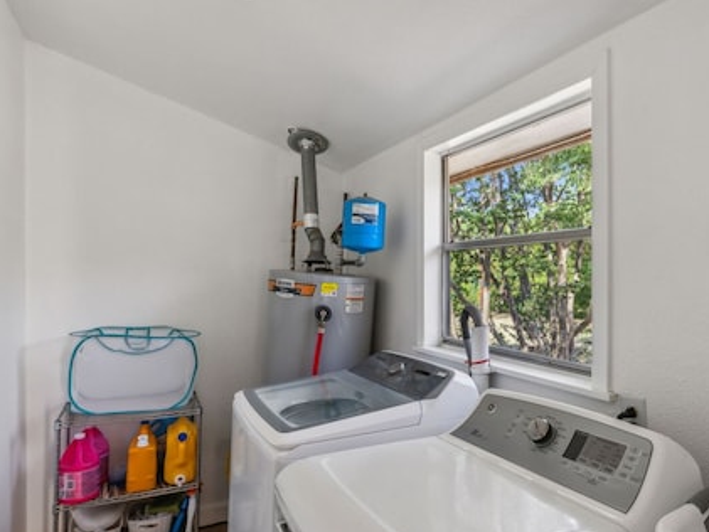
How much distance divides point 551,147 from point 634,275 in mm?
691

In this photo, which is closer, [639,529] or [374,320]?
[639,529]

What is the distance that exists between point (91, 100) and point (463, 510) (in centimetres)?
258

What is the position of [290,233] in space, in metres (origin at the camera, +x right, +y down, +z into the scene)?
(-0.38, -0.19, 2.69)

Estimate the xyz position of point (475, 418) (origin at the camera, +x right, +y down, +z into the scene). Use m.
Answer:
(0.35, 0.43, 1.13)

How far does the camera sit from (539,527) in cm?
67

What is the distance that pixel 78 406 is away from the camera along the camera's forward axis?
6.59 ft

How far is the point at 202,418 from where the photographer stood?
2398 millimetres

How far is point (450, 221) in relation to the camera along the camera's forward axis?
206 centimetres

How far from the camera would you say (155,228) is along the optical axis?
2.44 meters

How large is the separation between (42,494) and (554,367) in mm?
2475

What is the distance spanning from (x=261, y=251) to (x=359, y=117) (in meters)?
1.02

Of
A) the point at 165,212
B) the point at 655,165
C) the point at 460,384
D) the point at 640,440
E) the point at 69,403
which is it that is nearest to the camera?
the point at 640,440

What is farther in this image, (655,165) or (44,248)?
(44,248)

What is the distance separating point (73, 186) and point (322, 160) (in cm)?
131

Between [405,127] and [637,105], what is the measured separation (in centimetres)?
111

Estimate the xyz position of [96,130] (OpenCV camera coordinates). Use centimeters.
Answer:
(-130, -68, 237)

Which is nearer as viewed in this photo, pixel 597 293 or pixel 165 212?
pixel 597 293

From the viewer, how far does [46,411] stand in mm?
2190

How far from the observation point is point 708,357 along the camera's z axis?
3.01 feet

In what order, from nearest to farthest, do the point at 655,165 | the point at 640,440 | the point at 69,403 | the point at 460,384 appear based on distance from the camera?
the point at 640,440 → the point at 655,165 → the point at 460,384 → the point at 69,403

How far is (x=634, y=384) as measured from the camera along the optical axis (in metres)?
1.08

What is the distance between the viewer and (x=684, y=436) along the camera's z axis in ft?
3.10
